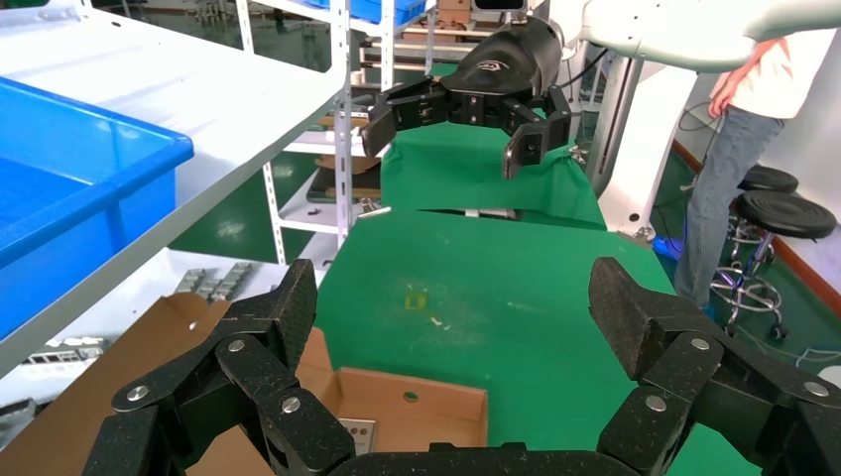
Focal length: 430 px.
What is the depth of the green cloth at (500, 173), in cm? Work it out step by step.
True size ≈ 62.7 cm
Opposite edges: (383, 162), (588, 182)
Apparent size = √((588 − 383)² + (182 − 162)²) = 206 px
Depth = focal length × true size ÷ apparent size = 430 × 62.7 ÷ 206 = 130.9 cm
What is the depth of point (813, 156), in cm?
215.6
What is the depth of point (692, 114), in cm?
314.4
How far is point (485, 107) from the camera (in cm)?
33.9
